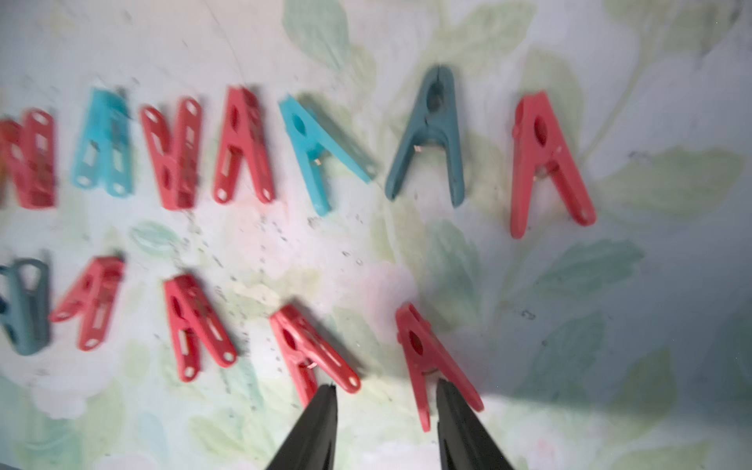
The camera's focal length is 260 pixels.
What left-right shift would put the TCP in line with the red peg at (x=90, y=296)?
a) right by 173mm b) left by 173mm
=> b
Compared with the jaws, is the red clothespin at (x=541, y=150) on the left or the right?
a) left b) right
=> b
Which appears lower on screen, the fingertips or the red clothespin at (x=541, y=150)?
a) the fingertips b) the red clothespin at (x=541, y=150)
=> a
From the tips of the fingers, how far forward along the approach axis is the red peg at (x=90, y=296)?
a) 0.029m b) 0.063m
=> b
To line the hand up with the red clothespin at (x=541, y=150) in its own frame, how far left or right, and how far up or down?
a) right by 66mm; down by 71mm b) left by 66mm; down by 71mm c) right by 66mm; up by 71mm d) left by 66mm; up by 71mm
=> c
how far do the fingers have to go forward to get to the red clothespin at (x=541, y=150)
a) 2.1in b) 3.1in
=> a
